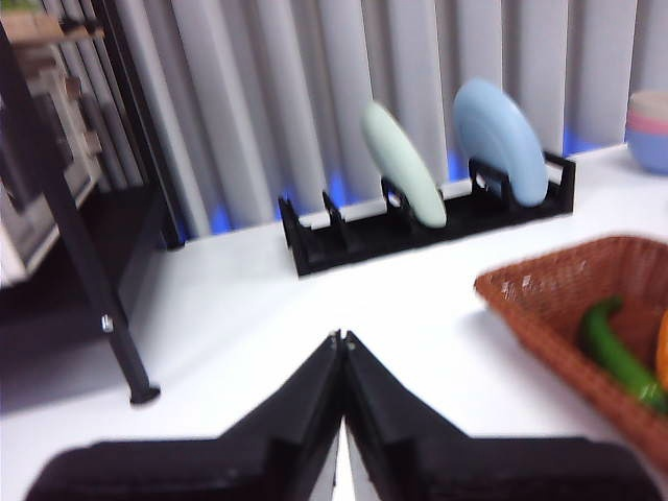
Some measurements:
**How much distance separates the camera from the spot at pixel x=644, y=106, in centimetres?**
It's roughly 73.7 cm from the lens.

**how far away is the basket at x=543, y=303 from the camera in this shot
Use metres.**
Around 0.457 m.

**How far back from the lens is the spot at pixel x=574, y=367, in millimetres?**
The depth is 323 mm.

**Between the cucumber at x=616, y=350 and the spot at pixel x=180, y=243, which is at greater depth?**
The more distant is the spot at pixel x=180, y=243.

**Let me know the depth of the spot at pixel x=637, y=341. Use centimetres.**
Somewhere near 41.3 cm.

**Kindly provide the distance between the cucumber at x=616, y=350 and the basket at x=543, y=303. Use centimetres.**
Looks like 10.3 cm.

